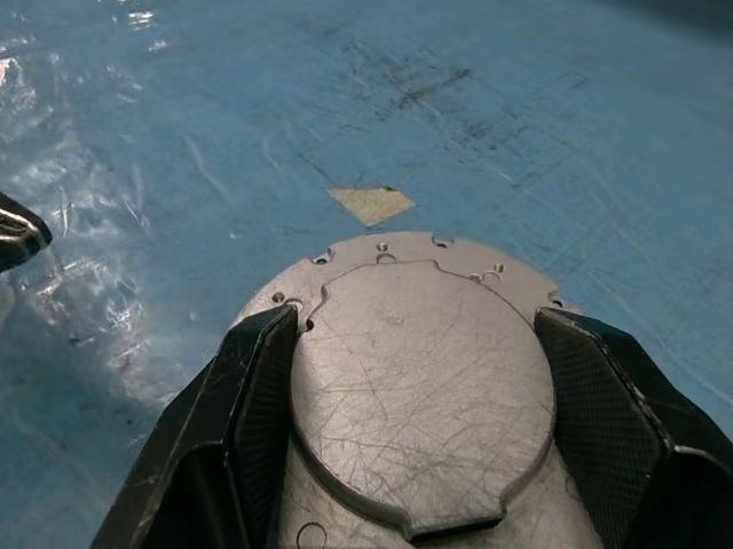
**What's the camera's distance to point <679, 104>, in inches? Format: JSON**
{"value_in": 9.6}

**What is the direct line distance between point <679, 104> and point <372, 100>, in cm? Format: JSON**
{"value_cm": 16.6}

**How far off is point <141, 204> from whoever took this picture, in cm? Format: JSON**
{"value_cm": 18.0}

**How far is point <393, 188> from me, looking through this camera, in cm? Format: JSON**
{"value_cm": 19.0}

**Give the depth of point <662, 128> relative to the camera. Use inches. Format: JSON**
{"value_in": 9.0}

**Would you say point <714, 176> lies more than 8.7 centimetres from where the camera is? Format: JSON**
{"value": true}

